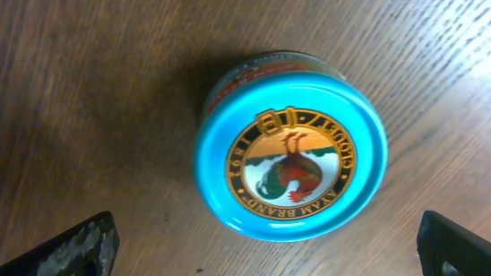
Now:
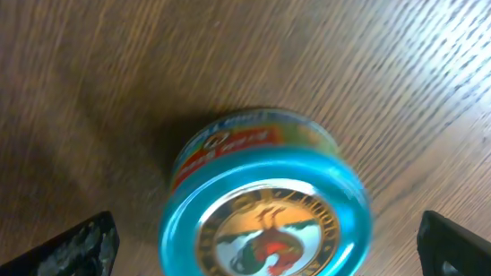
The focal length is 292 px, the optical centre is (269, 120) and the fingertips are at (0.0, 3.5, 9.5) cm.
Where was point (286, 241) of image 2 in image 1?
[307, 167]
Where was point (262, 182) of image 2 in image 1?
[289, 105]
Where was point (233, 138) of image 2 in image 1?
[262, 69]
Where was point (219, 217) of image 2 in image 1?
[249, 139]
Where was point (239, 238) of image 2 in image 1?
[265, 162]
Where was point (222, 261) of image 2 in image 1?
[249, 183]
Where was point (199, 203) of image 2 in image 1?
[232, 124]
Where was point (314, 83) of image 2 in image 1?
[335, 30]
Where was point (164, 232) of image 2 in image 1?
[200, 150]
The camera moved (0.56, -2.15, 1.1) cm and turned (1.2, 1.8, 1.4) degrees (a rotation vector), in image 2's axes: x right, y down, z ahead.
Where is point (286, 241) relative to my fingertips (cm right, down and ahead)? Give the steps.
In image 1: (307, 167)
Lens distortion: small
Without the rotation = (307, 167) rotated by (-1.2, -1.8, -1.4) degrees = (299, 172)
Shift in y = 172 - 241 = -69 px
Pixels from centre = 172 - 120 = 52 px
Depth = (focal length · move down - pixels from centre · move ahead) / shift = (292 · (-2.15) - 52 · 1.1) / (-69) = (-627.8 - 57.2) / (-69) = -685 / (-69) = 9.9 cm
Right of the camera = (x - centre x) · depth / focal length = (286 - 269) · 9.9 / 292 = 0.6 cm
Down from the camera = (y - centre y) · depth / focal length = (241 - 120) · 9.9 / 292 = 4.1 cm
Offset = (right, down, depth) - fingertips = (0.6, 4.1, 9.9) - (0.0, 3.5, 9.5) = (0.6, 0.6, 0.4) cm
Between the fingers? yes
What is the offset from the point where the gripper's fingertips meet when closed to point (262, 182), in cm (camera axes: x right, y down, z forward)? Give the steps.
In image 1: (289, 105)
Lens distortion: small
Without the rotation = (289, 105) rotated by (-1.2, -1.8, -1.4) degrees = (279, 111)
Shift in y = 111 - 182 = -71 px
Pixels from centre = 111 - 120 = -9 px
Depth = (focal length · move down - pixels from centre · move ahead) / shift = (292 · (-2.15) - (-9) · 1.1) / (-71) = (-627.8 - (-9.9)) / (-71) = -617.9 / (-71) = 8.7 cm
Right of the camera = (x - centre x) · depth / focal length = (262 - 269) · 8.7 / 292 = -0.2 cm
Down from the camera = (y - centre y) · depth / focal length = (182 - 120) · 8.7 / 292 = 1.8 cm
Offset = (right, down, depth) - fingertips = (-0.2, 1.8, 8.7) - (0.0, 3.5, 9.5) = (-0.2, -1.7, -0.8) cm
Between the fingers? no
